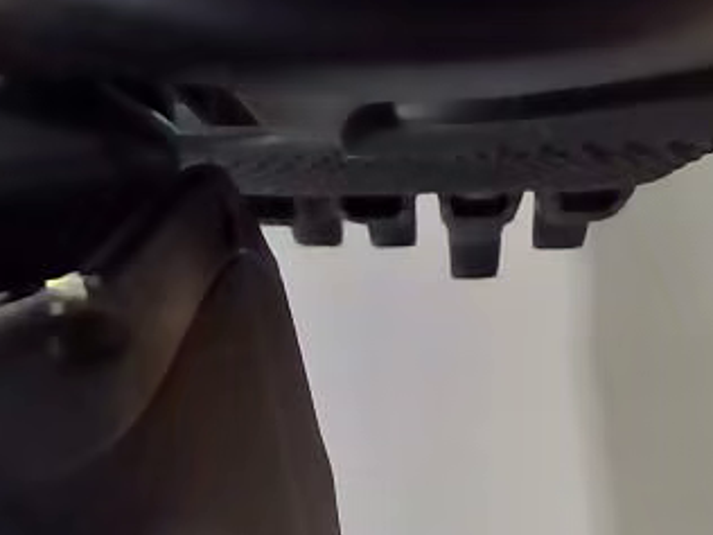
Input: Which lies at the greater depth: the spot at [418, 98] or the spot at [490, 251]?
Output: The spot at [490, 251].
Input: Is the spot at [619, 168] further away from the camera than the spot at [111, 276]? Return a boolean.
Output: True
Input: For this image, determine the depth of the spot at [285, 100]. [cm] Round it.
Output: 6 centimetres.
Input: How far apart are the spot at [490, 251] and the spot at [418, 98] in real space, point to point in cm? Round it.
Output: 7 centimetres.
